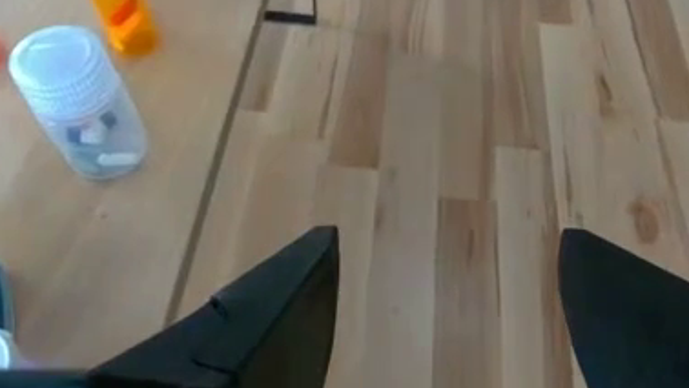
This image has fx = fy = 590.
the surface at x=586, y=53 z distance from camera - 50.0cm.
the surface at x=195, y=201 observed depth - 26.1cm.
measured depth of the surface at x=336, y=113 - 47.1cm.
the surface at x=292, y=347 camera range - 7.7cm.
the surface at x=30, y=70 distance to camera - 22.1cm.
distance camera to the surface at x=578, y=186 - 43.1cm.
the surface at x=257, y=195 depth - 43.4cm.
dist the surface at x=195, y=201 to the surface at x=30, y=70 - 8.0cm.
